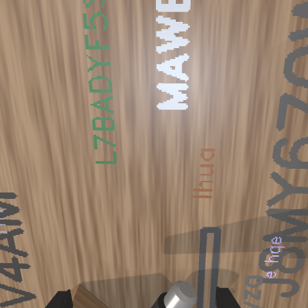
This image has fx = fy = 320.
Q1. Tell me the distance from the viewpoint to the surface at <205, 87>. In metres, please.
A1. 0.130 m

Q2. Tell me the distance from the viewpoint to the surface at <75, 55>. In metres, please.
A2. 0.130 m

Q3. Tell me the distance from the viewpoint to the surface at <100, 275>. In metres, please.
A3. 0.170 m

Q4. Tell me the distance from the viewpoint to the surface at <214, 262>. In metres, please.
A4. 0.161 m

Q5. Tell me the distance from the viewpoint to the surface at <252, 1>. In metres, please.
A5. 0.117 m

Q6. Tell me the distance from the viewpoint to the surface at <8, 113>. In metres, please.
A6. 0.141 m

